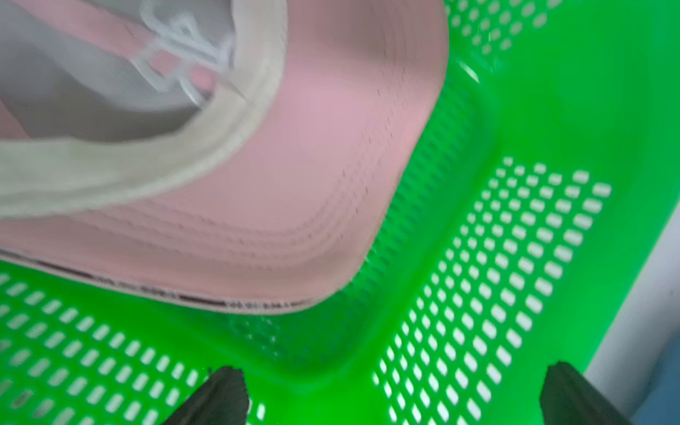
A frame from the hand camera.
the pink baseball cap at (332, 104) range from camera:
6.8 inches
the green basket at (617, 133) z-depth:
5.3 inches
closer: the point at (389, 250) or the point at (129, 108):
the point at (129, 108)
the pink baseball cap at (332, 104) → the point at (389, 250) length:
3.3 inches
